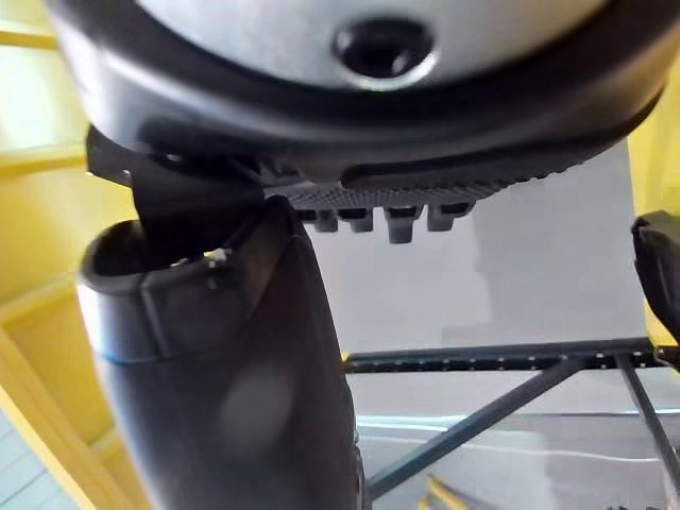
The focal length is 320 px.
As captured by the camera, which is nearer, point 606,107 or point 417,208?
point 606,107

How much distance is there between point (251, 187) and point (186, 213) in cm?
1.4

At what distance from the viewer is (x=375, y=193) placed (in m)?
0.087

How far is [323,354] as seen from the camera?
72 mm

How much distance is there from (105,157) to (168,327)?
41 mm

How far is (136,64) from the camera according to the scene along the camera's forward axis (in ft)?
0.161

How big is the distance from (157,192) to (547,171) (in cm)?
8.1

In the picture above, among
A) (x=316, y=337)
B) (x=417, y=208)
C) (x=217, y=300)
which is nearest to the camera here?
(x=217, y=300)

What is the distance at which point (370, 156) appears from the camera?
0.062 m

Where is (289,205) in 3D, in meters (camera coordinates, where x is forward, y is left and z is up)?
(0.078, 0.014, 0.013)

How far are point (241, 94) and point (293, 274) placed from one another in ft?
0.117

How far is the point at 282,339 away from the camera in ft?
0.200

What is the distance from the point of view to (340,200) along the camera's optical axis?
92mm

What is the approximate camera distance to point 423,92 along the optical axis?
0.182ft

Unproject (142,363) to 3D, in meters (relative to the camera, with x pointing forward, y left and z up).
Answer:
(0.051, 0.032, -0.016)

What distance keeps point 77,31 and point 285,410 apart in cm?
6.8

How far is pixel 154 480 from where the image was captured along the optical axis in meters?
0.059

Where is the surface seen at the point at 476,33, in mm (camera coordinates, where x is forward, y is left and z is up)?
(48, -19, 34)

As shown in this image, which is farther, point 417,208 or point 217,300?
point 417,208

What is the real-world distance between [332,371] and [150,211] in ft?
0.170

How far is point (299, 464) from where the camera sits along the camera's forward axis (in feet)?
0.209

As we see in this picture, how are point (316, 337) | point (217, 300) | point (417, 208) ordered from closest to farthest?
1. point (217, 300)
2. point (316, 337)
3. point (417, 208)
